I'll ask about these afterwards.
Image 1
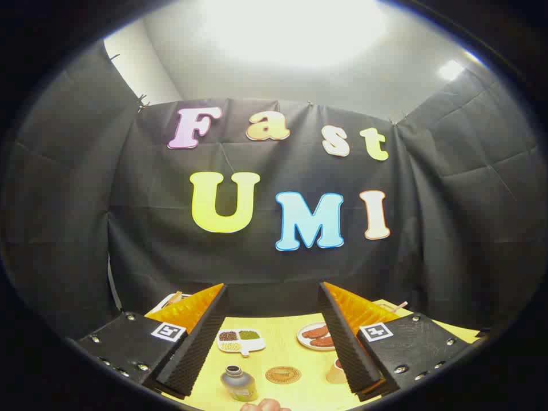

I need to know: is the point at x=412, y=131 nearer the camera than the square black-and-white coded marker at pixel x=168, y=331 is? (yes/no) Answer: No
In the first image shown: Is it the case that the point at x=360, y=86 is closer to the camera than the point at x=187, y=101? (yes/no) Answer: No
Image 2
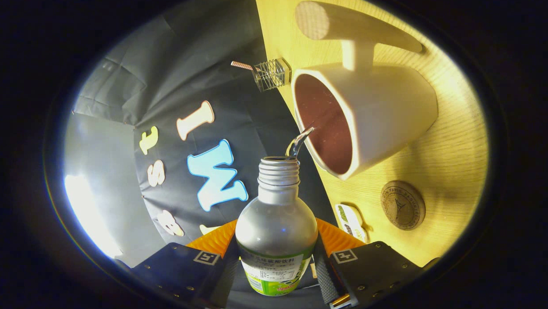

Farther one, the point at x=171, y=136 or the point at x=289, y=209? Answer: point at x=171, y=136
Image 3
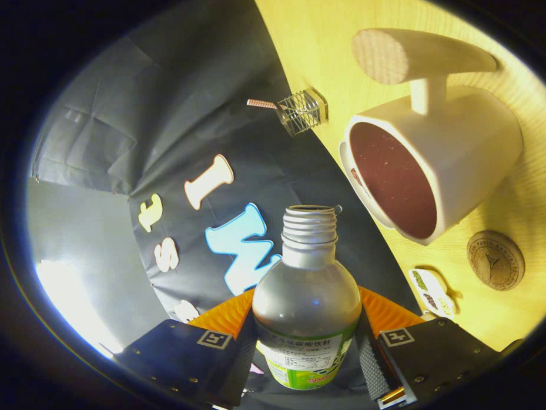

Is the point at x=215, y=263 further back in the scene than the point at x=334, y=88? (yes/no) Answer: Yes
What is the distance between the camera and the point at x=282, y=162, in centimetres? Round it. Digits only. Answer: 72
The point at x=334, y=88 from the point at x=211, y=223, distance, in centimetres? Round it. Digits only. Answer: 72
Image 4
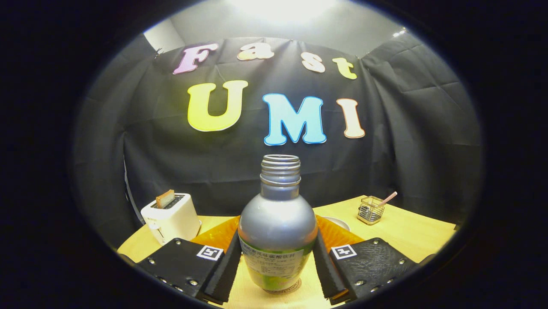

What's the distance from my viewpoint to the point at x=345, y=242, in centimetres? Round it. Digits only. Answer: 8
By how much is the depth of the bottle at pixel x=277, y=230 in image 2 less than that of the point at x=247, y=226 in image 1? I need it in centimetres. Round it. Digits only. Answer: 71
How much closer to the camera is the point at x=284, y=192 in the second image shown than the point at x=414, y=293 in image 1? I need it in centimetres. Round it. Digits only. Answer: 62
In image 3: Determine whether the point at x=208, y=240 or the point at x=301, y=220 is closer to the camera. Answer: point at x=301, y=220
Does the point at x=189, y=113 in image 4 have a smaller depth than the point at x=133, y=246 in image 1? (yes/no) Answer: Yes
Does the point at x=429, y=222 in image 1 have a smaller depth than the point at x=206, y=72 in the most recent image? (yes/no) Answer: No
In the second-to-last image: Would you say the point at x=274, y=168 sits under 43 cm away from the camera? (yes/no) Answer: No
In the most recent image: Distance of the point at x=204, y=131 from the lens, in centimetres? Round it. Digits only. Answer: 57
